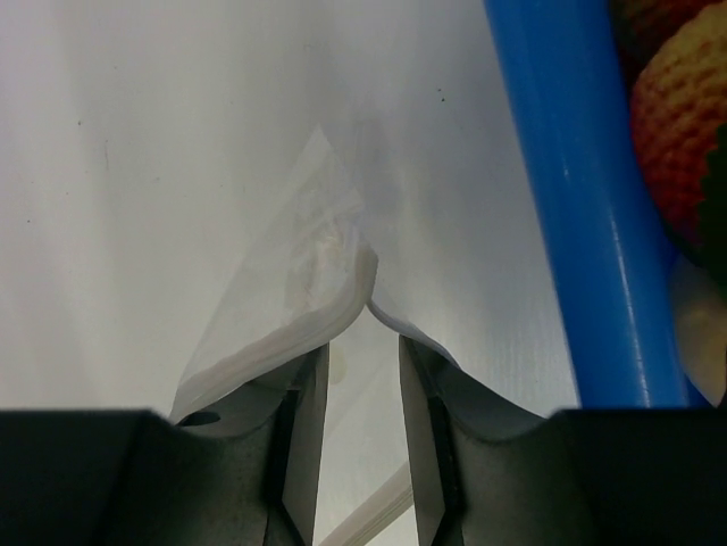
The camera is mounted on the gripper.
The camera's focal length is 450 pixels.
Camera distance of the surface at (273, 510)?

66 millimetres

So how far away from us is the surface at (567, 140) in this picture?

73 millimetres

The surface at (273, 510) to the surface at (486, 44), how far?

192 millimetres

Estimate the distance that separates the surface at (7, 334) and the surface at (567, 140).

486 millimetres

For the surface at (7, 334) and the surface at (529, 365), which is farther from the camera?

The surface at (7, 334)

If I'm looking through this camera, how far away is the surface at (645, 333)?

76 millimetres

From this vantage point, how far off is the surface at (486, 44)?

188 millimetres

